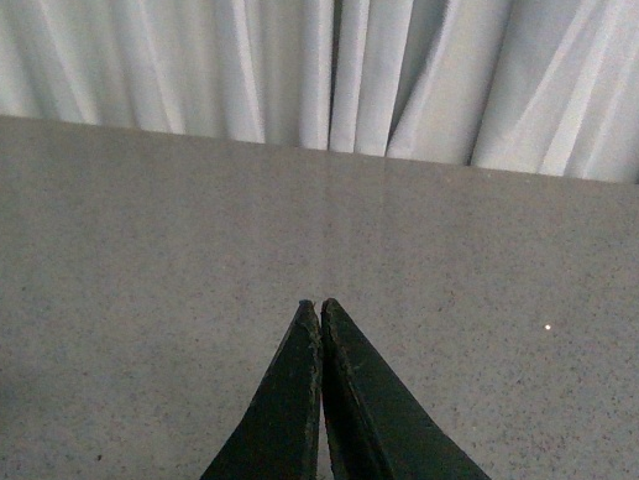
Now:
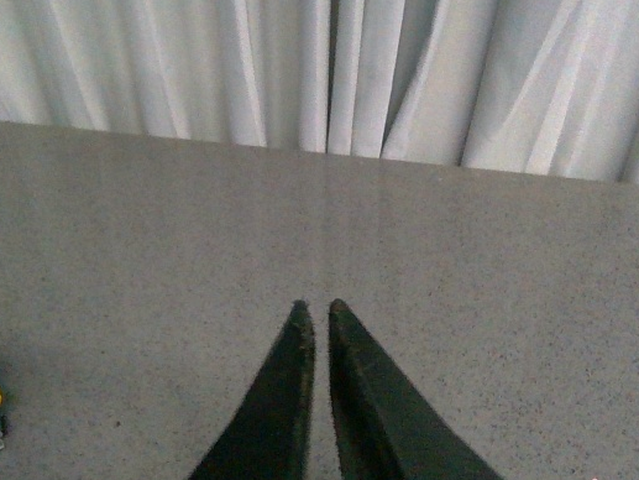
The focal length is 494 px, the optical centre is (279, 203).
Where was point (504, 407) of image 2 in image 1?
[525, 441]
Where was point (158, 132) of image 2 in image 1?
[151, 127]
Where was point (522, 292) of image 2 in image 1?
[539, 307]
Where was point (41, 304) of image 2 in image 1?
[20, 319]
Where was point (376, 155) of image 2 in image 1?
[381, 153]
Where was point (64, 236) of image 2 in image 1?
[48, 242]
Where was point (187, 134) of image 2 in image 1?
[181, 129]
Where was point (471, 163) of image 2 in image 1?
[482, 163]
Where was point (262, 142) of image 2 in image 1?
[261, 139]
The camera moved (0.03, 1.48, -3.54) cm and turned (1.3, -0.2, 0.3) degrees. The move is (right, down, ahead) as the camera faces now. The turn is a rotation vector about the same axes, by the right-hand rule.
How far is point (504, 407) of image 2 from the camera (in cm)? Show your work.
Same point in image 1: (525, 441)
Lens distortion: small
Without the rotation = (525, 441) rotated by (-1.3, 0.2, -0.3) degrees = (531, 454)
Shift in y = 454 - 407 = 47 px
Pixels from centre = 454 - 203 = 251 px
Depth = (focal length * move down - pixels from centre * move ahead) / shift = (494 * 1.48 - 251 * (-3.54)) / 47 = (731.12 - (-888.54)) / 47 = 1619.66 / 47 = 34.5 cm
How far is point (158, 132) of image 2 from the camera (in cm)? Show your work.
Same point in image 1: (151, 127)
Lens distortion: small
Without the rotation = (151, 127) rotated by (-1.3, 0.2, -0.3) degrees = (153, 139)
Shift in y = 139 - 132 = 7 px, too small to triangulate
Depth by eye: about 74.9 cm
